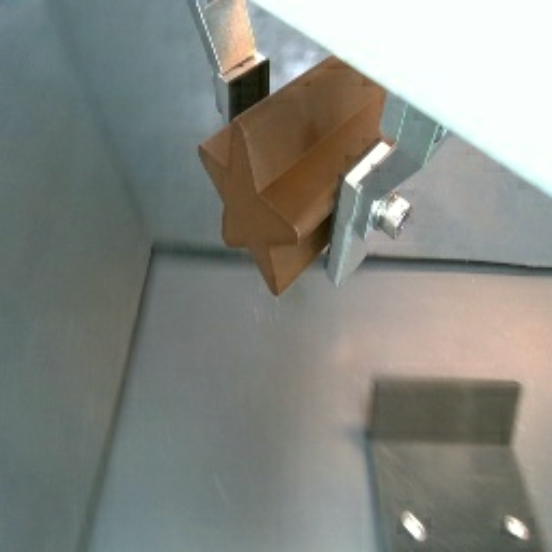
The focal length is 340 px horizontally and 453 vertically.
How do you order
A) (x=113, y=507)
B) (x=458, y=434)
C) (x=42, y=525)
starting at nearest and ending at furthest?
(x=42, y=525) < (x=113, y=507) < (x=458, y=434)

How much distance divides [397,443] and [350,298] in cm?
11.3

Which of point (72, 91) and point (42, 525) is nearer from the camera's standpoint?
point (42, 525)

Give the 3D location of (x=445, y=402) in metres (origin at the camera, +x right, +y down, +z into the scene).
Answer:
(0.138, 0.073, 0.264)

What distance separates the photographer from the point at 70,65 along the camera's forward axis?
0.323m

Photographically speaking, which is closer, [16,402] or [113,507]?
[16,402]

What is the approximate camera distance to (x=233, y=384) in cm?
29.2

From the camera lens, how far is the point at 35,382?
0.227 meters

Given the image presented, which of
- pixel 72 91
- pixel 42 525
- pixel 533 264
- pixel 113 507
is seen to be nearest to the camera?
pixel 42 525

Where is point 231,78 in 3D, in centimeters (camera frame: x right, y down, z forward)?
(-1.6, -6.4, 14.4)

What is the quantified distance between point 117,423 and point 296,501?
0.486 feet

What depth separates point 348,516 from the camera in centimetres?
24.8

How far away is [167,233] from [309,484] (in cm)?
22.4

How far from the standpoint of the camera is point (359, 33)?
0.069 m

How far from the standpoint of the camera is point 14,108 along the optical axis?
26.6 cm

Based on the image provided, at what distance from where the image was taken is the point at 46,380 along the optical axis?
0.233m

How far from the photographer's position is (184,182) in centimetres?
34.4

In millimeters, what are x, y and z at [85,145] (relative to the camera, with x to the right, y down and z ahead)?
(-172, -93, 312)

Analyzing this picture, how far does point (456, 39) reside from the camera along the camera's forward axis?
0.195 feet

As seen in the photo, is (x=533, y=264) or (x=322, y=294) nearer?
(x=322, y=294)

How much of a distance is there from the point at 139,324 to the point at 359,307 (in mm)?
213

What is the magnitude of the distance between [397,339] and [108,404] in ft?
0.846

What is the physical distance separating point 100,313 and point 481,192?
0.387m
